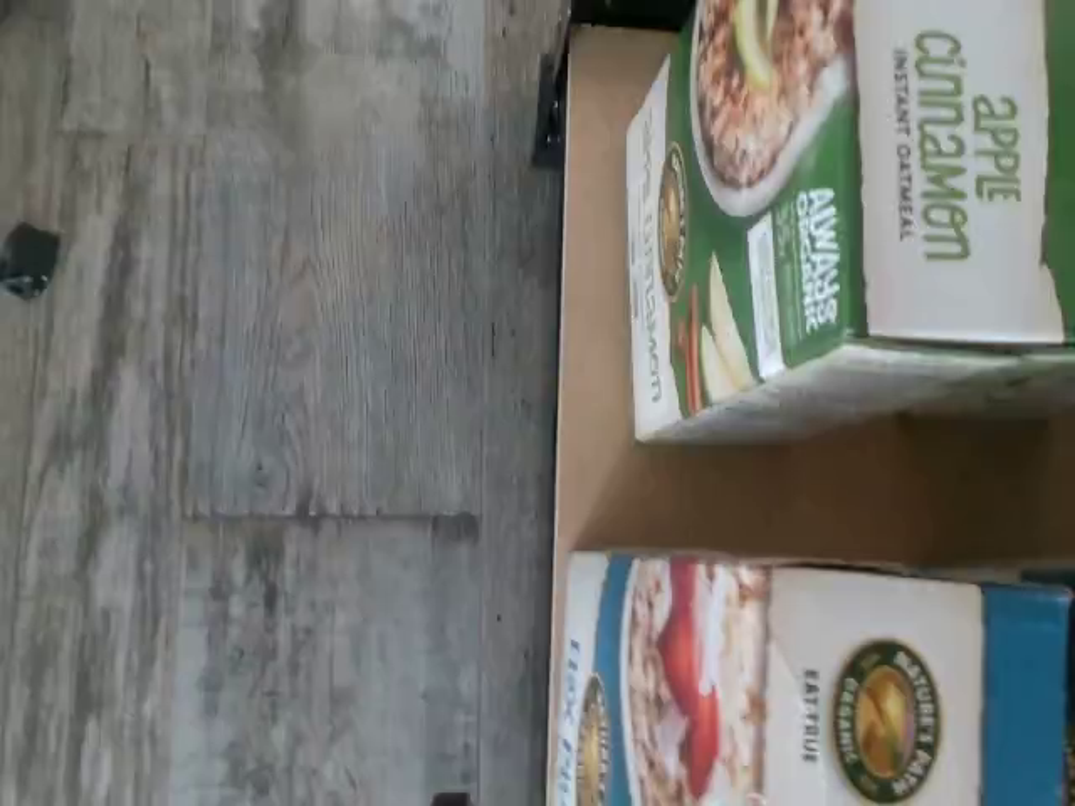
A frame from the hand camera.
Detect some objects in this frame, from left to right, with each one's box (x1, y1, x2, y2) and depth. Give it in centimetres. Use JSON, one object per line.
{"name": "black plastic part", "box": [0, 223, 60, 301], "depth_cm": 46.6}
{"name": "brown cardboard box", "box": [549, 29, 1075, 725], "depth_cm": 40.0}
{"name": "blue oatmeal box", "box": [549, 554, 1070, 806], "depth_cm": 22.8}
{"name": "green oatmeal box", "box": [627, 0, 1075, 442], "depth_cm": 20.3}

